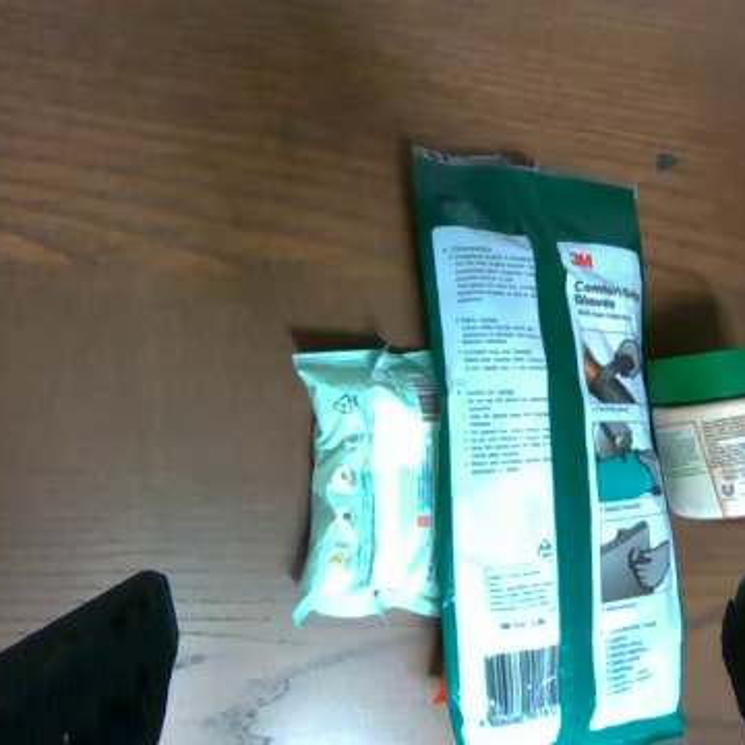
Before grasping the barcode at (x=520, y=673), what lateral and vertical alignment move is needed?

3.3 centimetres right, then 17.3 centimetres down

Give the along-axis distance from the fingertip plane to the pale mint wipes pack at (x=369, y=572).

16.0 centimetres

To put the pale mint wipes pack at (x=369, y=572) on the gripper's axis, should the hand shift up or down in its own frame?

down

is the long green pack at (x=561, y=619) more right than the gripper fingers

yes

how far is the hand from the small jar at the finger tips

26.6 centimetres

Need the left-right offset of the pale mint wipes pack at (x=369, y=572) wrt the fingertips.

3.4 centimetres left

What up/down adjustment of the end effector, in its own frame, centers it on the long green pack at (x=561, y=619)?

15.9 centimetres down

